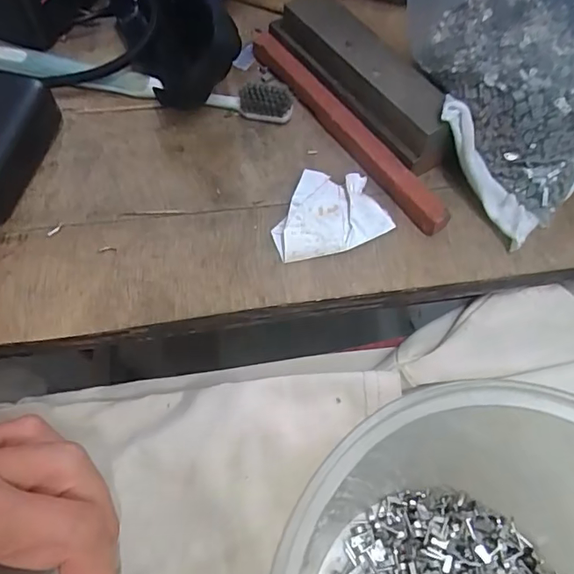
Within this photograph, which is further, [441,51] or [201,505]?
[441,51]

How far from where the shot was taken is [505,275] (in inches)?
8.93

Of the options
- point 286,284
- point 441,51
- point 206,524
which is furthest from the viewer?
point 441,51

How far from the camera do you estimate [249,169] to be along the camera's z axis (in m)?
0.249

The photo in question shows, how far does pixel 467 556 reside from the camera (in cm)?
19.6

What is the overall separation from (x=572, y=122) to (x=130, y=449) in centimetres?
23.2

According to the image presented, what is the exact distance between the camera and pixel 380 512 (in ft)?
0.681

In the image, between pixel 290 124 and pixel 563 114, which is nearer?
pixel 563 114

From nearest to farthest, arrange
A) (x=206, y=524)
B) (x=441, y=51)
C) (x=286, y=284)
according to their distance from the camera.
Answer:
(x=206, y=524)
(x=286, y=284)
(x=441, y=51)

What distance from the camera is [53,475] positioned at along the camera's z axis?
174 mm

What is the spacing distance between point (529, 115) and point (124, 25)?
0.739 feet

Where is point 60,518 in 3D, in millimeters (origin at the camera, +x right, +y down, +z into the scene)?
(-72, 74, 162)

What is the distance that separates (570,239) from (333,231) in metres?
0.112

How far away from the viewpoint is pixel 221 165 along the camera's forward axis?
25.1 centimetres

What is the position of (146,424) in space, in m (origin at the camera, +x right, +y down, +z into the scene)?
(-0.060, 0.059, 0.216)

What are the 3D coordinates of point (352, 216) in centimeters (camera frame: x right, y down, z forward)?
(3.0, -3.2, 22.9)

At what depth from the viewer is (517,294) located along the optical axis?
0.246m

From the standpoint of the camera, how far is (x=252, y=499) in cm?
19.8

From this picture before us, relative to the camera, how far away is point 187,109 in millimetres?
259

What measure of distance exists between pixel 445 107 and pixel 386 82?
1.42 inches

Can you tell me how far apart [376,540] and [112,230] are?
17.3 cm

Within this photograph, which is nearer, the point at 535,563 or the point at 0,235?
the point at 535,563

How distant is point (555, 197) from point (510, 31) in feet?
0.291
